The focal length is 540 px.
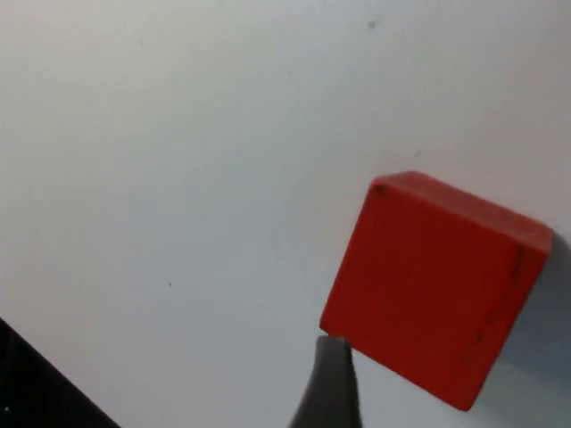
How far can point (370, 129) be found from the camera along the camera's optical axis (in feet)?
0.638

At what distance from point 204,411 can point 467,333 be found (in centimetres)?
14.9

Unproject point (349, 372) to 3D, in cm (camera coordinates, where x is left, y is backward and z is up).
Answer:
(-1.2, -9.9, -2.6)

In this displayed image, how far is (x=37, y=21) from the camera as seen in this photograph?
0.870ft

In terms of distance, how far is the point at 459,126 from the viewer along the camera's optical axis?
181mm

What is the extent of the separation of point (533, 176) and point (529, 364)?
0.207 ft

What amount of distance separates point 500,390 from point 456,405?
51 mm

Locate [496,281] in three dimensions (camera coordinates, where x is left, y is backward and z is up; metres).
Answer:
(-0.054, -0.139, -0.013)

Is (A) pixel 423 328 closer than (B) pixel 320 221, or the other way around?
(A) pixel 423 328

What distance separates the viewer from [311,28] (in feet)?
0.655

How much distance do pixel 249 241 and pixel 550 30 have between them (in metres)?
0.130

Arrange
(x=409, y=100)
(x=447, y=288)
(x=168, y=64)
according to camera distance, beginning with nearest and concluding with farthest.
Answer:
(x=447, y=288)
(x=409, y=100)
(x=168, y=64)

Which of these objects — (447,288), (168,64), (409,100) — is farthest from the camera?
(168,64)

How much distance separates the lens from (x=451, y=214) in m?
0.142

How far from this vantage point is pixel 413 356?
152 mm

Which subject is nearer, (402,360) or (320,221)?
(402,360)

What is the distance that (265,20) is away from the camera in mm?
208

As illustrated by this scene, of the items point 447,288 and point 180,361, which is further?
point 180,361

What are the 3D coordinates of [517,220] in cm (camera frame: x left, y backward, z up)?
(-6.9, -16.3, 0.3)

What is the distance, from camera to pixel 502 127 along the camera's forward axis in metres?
0.175

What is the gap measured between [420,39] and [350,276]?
0.085 metres

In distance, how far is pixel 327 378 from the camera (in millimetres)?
97

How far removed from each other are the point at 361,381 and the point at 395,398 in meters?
0.014
